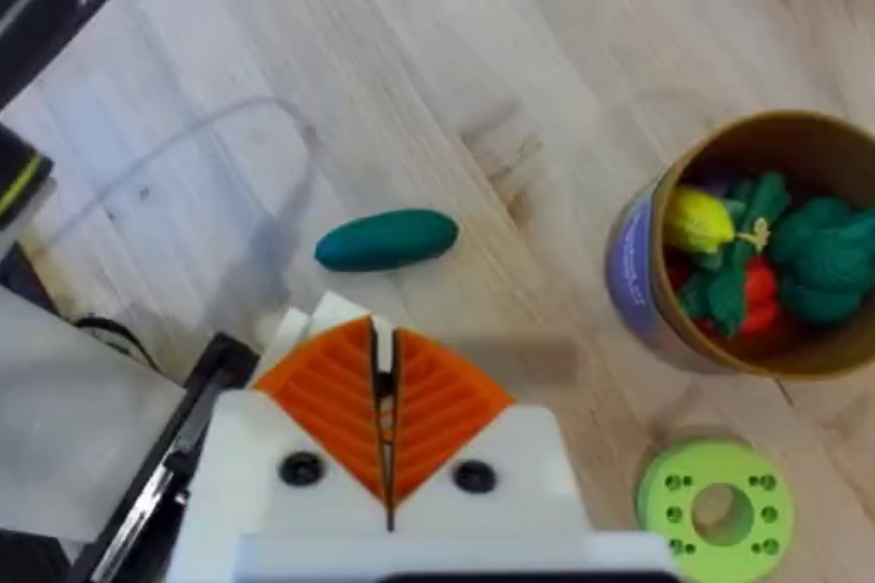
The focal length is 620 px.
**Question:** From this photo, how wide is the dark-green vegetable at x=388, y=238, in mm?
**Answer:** Somewhere near 36 mm.

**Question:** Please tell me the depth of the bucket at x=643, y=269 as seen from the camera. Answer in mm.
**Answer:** I'd estimate 331 mm.

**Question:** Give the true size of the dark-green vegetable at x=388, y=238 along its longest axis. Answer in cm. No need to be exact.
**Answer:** That's around 9 cm.

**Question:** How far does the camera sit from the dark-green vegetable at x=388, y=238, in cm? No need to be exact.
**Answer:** Looks like 38 cm.

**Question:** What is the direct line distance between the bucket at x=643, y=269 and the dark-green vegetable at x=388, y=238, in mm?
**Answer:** Straight line: 145 mm.

